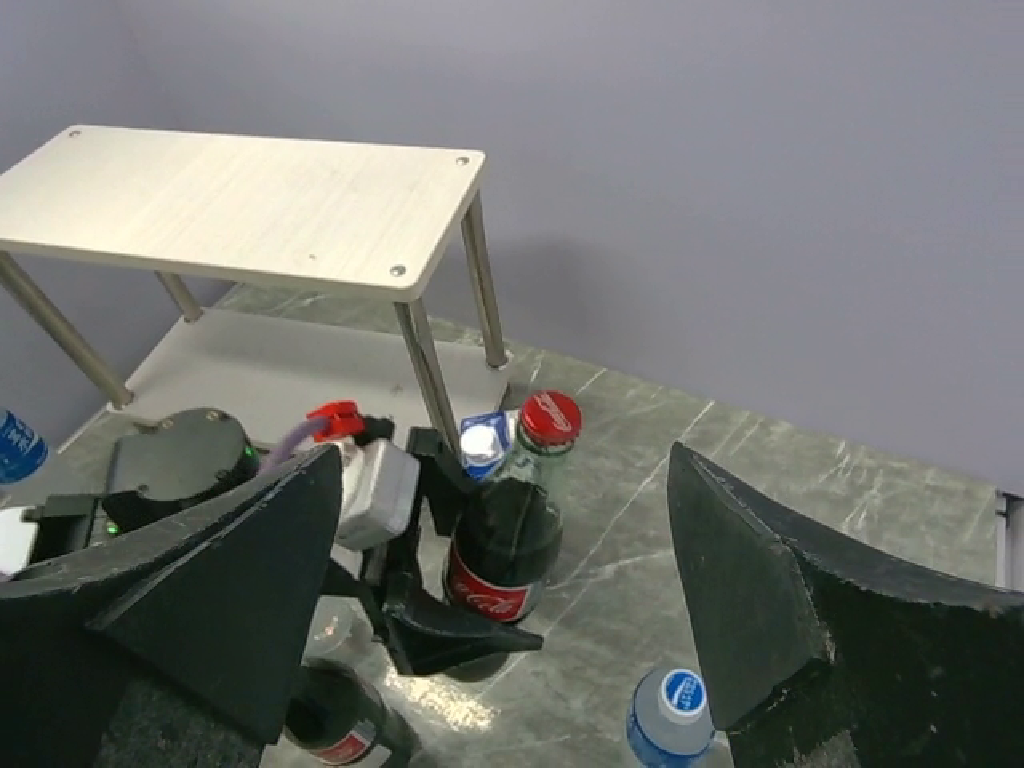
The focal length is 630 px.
Q1. Which half of the photo would a careless crop have to discard to lose the Pocari Sweat bottle at (669, 732), right or left?
A1. right

Q2. From the camera's view, would pushing the Pocari Sweat bottle at (669, 732) on its left side make it slide toward the cola bottle at (506, 540)?
A2. no

